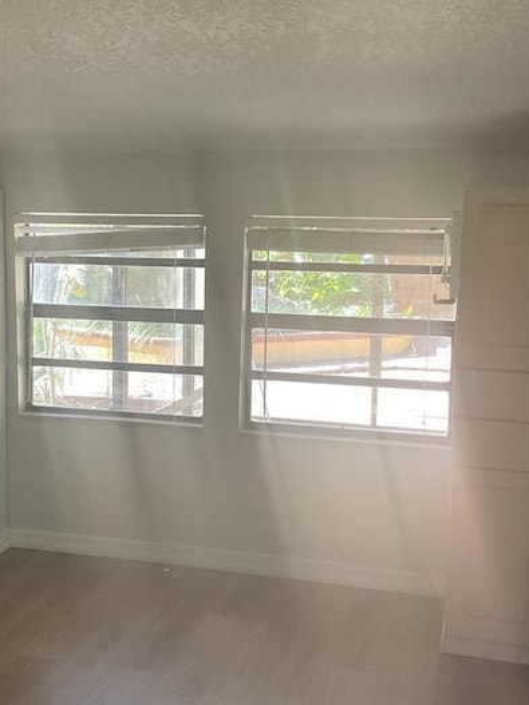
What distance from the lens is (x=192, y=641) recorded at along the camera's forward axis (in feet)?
11.4

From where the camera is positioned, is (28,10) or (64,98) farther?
(64,98)

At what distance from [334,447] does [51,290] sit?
159 centimetres

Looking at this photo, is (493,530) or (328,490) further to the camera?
(328,490)

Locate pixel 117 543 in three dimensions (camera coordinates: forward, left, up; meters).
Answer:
(4.35, 0.72, -0.94)

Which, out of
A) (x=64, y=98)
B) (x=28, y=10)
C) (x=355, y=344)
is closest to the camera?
(x=28, y=10)

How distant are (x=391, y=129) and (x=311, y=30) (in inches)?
44.6

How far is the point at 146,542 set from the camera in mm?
4318

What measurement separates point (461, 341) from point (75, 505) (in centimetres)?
213

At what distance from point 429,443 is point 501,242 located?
3.63 ft

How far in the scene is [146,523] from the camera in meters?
4.31

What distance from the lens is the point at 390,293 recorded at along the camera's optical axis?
3.96 meters

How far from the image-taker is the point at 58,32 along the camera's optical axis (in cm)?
269

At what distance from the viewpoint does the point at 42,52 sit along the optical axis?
9.38ft

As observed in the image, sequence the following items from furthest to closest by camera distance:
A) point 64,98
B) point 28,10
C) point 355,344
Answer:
point 355,344, point 64,98, point 28,10

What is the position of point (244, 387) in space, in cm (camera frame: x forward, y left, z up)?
(418, 10, -16)

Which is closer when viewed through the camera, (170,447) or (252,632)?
(252,632)

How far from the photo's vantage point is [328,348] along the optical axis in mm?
4079

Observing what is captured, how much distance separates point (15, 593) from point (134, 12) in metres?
2.56

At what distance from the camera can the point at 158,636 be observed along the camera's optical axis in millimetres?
3511

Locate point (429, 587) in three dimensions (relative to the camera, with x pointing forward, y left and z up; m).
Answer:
(4.01, -0.73, -1.05)

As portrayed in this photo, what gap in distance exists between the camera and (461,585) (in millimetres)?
3389

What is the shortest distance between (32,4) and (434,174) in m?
1.93
